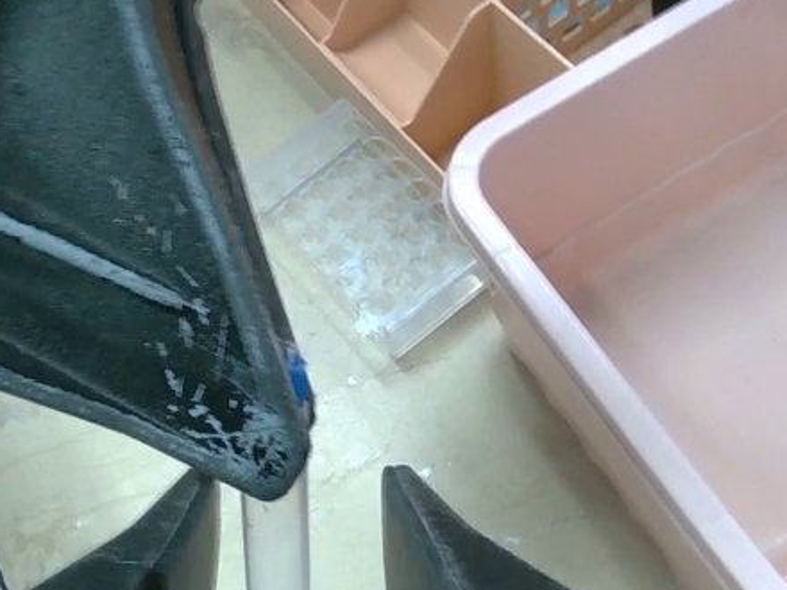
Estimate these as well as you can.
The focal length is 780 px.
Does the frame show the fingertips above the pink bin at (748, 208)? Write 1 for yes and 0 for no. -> 0.
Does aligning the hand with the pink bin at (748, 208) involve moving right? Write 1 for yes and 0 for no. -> 1
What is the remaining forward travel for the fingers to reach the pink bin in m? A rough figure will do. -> 0.25 m or so.
